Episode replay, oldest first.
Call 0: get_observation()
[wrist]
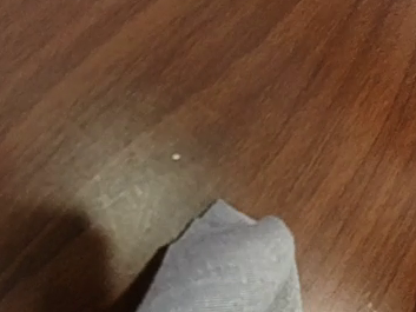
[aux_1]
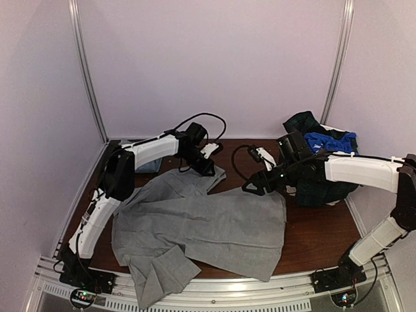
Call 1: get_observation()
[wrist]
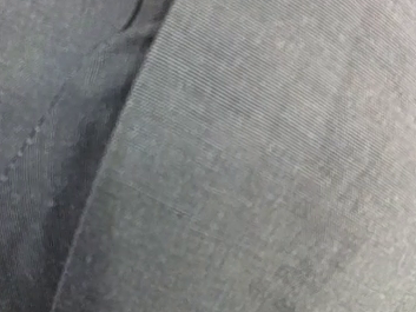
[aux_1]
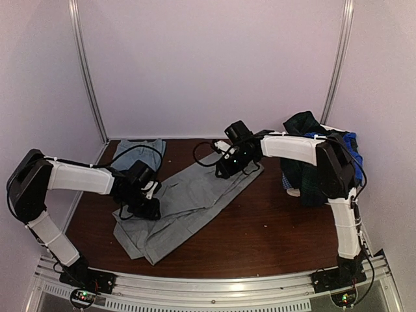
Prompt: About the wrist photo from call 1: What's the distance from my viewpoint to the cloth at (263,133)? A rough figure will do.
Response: 0.09m

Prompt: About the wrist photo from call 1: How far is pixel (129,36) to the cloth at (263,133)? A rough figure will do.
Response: 0.04m

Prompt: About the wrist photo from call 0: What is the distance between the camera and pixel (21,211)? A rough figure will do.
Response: 0.10m

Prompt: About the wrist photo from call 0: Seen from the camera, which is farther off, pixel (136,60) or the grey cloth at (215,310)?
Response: pixel (136,60)

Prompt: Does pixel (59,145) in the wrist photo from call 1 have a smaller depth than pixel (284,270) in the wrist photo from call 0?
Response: yes

